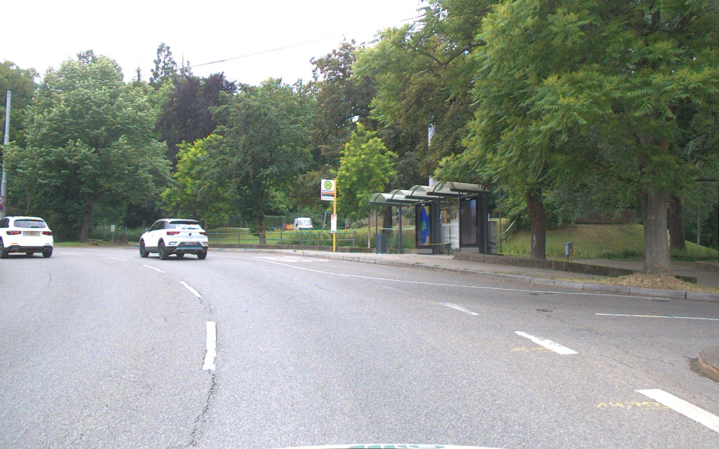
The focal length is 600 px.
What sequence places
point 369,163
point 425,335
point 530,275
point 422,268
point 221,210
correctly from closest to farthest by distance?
point 425,335 → point 530,275 → point 422,268 → point 369,163 → point 221,210

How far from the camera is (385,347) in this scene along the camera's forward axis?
7.69m

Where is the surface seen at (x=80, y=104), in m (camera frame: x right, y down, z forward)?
(-21.06, -8.16, 44.63)

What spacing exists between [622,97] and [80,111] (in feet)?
136

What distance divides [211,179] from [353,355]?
109 feet

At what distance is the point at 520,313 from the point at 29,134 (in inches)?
1959

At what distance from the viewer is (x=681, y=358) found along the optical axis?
22.6 ft

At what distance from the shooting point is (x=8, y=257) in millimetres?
23817

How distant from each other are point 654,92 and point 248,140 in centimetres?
2868

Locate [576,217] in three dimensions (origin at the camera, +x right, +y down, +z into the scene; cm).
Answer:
(1367, -17, 3926)

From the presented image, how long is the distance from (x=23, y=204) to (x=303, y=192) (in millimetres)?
22200

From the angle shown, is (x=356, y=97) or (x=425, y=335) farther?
(x=356, y=97)

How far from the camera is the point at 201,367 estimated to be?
21.4ft

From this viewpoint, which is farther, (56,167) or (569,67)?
(56,167)

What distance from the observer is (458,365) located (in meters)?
6.65

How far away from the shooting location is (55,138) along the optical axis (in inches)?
1690

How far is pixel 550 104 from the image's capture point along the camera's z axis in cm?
1124

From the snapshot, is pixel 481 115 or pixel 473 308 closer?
pixel 473 308

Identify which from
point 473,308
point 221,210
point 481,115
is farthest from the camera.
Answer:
point 221,210

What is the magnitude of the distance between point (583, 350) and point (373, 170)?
1059 inches

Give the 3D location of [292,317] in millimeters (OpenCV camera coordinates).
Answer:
(-1212, 1531, 10048)

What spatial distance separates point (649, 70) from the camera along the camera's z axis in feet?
37.5

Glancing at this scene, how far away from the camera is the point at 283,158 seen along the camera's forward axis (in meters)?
38.0
